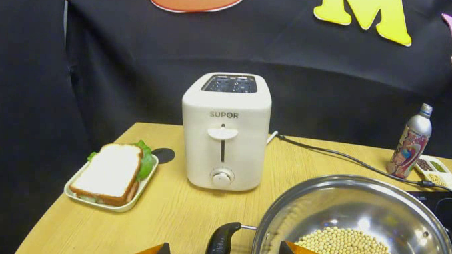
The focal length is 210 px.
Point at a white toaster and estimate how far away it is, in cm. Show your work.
Pixel: (227, 97)
Edges: (184, 129), (267, 133)
Size in pixels = √((267 − 184)² + (133 − 129)²) = 83 px
True size ≈ 10.7 cm
Depth = focal length × true size / size in pixels = 210 × 10.7 / 83 = 27.1 cm
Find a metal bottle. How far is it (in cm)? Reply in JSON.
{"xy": [402, 159], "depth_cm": 35.1}
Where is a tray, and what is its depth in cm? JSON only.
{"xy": [141, 184], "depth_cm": 30.7}
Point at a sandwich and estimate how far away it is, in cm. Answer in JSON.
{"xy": [106, 184], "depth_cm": 26.7}
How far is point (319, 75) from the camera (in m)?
0.51
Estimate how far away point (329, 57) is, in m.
0.47
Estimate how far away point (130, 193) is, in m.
0.28
